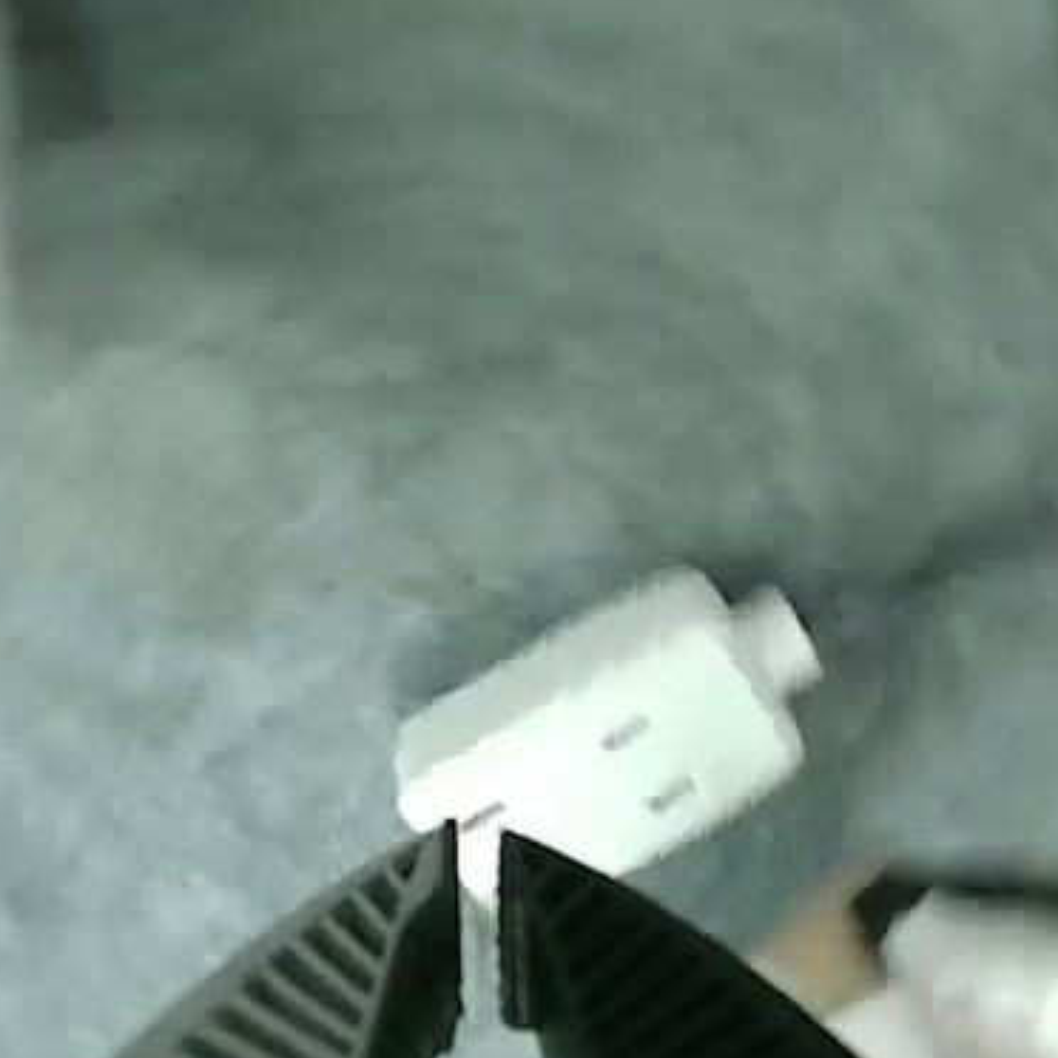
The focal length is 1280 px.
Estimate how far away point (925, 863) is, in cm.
20.1
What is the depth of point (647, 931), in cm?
11.2
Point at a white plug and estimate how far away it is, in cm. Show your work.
Position in the image: (629, 732)
Edges: (555, 630), (670, 849)
Apparent size = √((670 − 555)² + (849 − 630)²) = 247 px
Actual size ≈ 3.3 cm
Distance from the camera = focal length × actual size / apparent size = 1280 × 3.3 / 247 = 17.1 cm
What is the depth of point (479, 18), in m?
0.14
